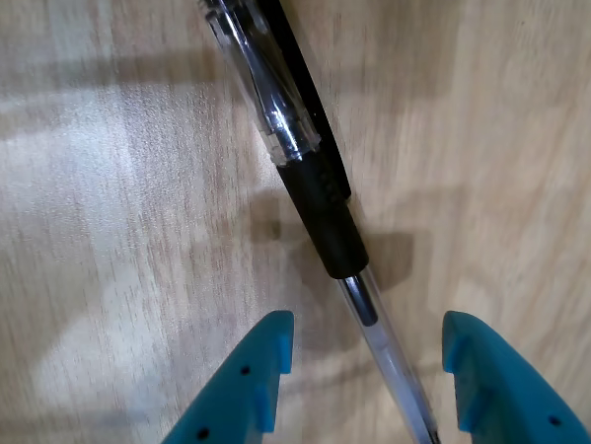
Let me check the distance from the wooden table near (x=106, y=179) to pixel (x=109, y=190). (Use "missing" if it's out of view.) Estimated: 0.004 m.
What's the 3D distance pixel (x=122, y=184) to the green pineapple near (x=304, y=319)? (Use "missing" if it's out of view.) missing
In this image, is the pen near (x=312, y=188) over 0.2 m away from the camera? (Y/N)
(Use "missing" if it's out of view.) N
Give me the depth of pixel (x=521, y=45). It's roughly 0.120 m from the lens.
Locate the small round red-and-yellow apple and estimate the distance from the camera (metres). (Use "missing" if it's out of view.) missing
